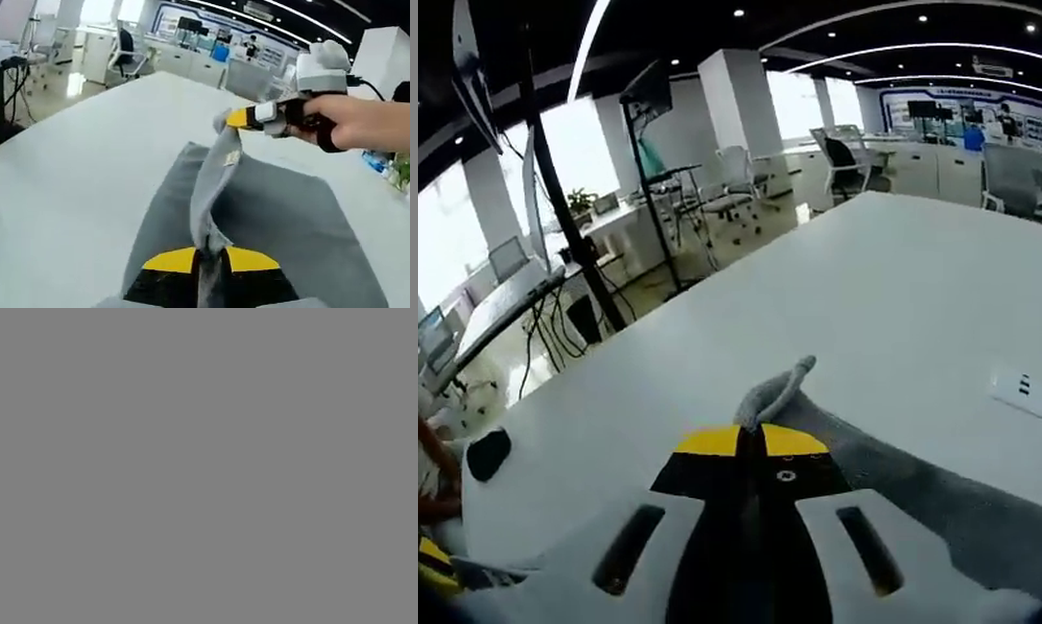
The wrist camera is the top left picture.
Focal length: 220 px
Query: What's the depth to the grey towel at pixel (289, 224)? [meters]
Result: 0.315 m
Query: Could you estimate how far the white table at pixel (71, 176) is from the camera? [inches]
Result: 10.1 in
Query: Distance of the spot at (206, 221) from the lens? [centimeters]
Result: 13.2 cm
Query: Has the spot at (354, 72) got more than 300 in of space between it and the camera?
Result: no
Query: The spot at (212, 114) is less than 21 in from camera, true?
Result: no
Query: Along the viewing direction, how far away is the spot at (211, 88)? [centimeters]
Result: 104.0 cm
